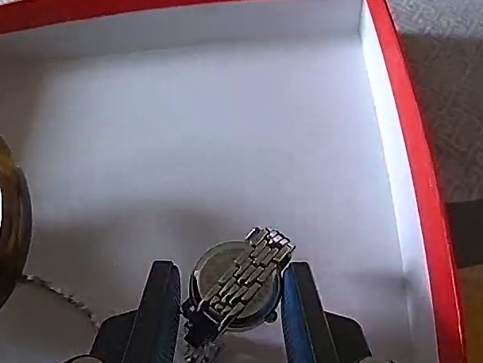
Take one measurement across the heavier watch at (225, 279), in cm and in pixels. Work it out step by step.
Actual size ≈ 2.2 cm
Endpoints: (207, 251), (255, 325)
Apparent size = √((255 − 207)² + (325 − 251)²) = 88 px
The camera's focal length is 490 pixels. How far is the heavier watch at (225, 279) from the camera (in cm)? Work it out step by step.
Distance = focal length × actual size / apparent size = 490 × 2.2 / 88 = 12.2 cm
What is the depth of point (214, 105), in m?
0.192
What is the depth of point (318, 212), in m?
0.161
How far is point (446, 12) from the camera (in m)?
0.203
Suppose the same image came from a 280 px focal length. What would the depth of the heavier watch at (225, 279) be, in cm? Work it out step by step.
Distance = focal length × actual size / apparent size = 280 × 2.2 / 88 = 7.0 cm
